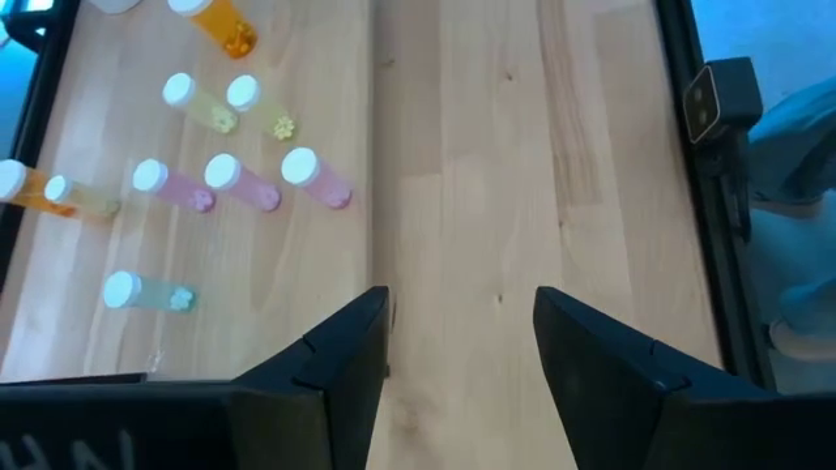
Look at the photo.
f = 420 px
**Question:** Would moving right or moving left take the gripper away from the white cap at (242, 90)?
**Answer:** right

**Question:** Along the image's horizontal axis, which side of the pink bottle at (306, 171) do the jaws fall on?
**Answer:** right

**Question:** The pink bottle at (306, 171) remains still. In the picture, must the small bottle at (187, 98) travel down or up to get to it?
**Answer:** down

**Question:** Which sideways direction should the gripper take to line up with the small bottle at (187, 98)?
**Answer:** left

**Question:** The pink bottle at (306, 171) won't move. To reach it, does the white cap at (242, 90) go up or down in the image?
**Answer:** down

